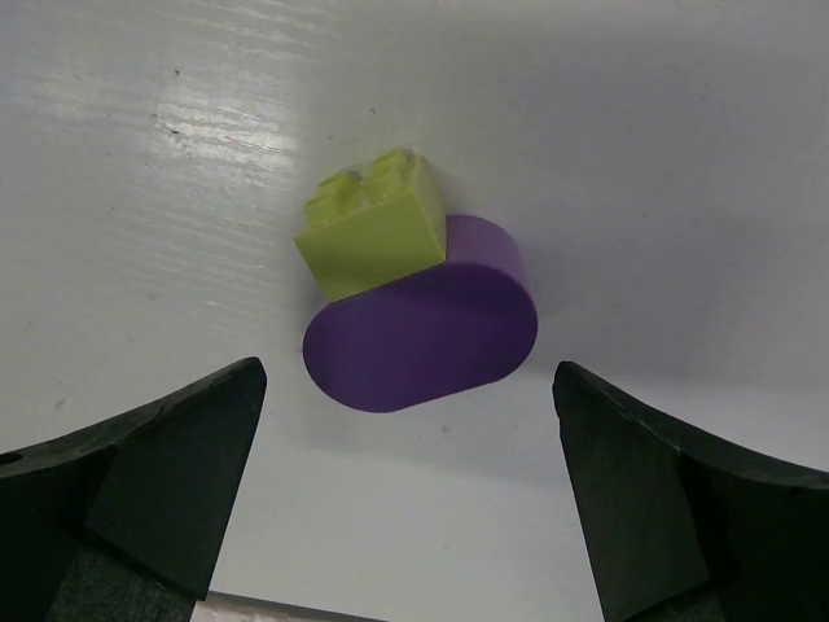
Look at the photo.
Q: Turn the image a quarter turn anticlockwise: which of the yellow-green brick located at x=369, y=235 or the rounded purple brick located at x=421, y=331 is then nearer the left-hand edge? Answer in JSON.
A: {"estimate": "the yellow-green brick"}
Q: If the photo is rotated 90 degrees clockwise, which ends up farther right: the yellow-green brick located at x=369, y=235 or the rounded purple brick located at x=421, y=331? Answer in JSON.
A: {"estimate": "the yellow-green brick"}
